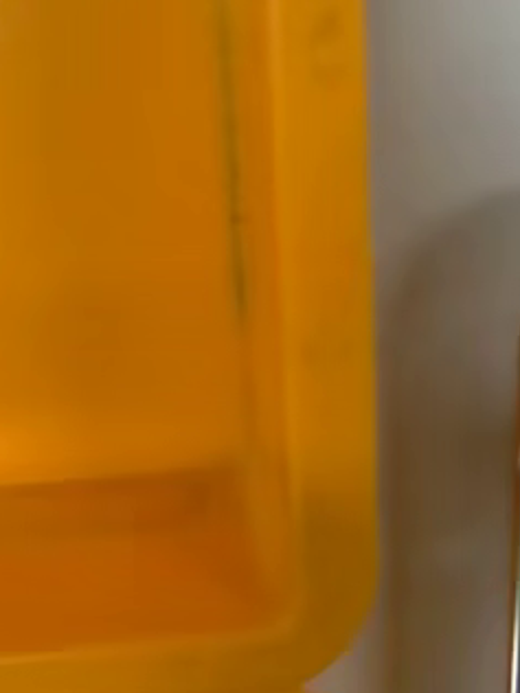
Where along the depth axis is pixel [82, 549], counting from the camera?
8.0 inches.
Which object has the greater depth, pixel [374, 558] or pixel [38, 479]?
Pixel [38, 479].
Which sits closer to the camera, pixel [84, 14] or pixel [292, 23], in this frame?
Pixel [292, 23].
depth of pixel [34, 435]
8.9 inches.
Can you measure pixel [34, 435] to pixel [503, 158]?
5.5 inches.
Pixel [503, 158] — depth?
8.4 inches.
dist pixel [38, 479] to pixel [82, 549]?
1.3 inches.
